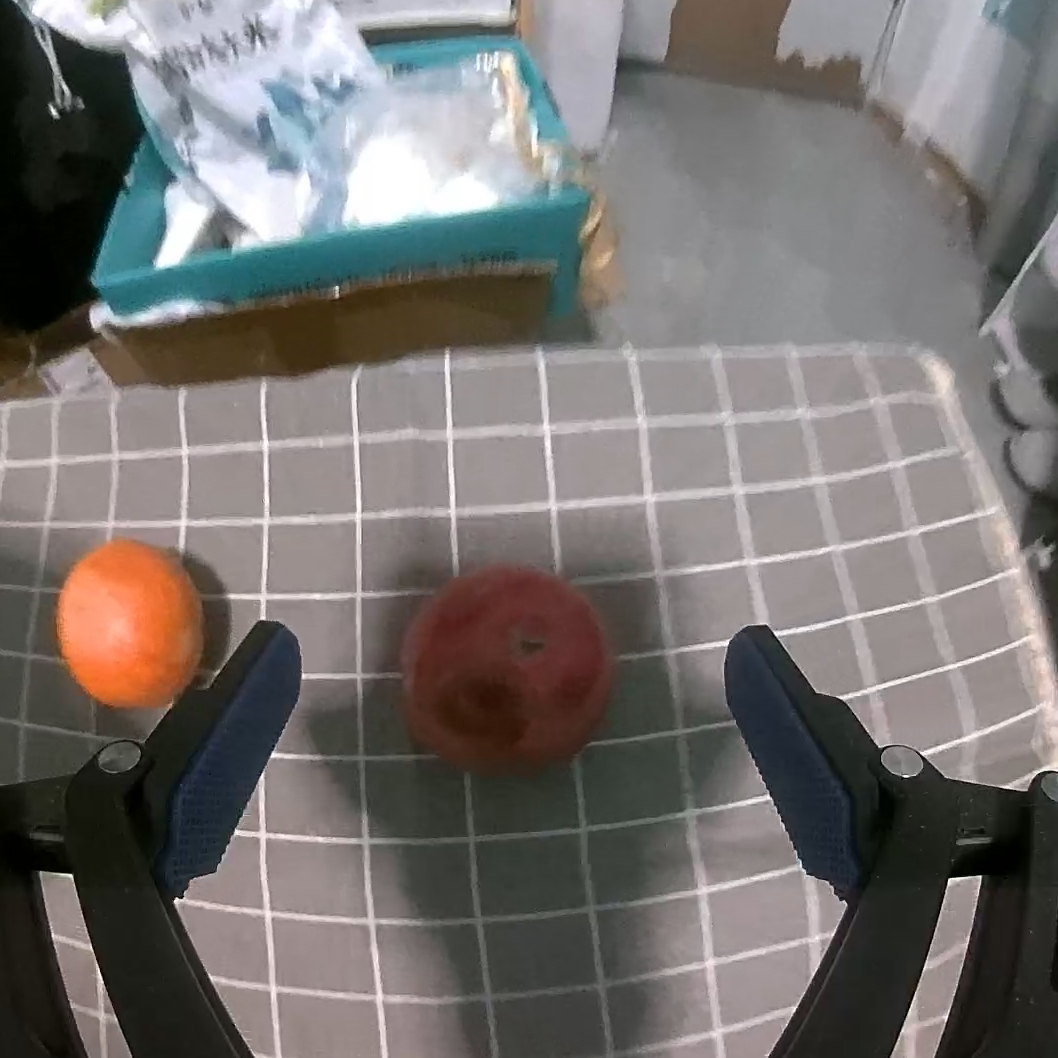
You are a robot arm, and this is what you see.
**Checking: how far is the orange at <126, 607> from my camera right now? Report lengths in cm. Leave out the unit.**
18.0

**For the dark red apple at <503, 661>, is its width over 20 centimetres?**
No

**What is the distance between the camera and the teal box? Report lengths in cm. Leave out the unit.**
38.8

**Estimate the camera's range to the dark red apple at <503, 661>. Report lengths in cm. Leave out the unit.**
17.1

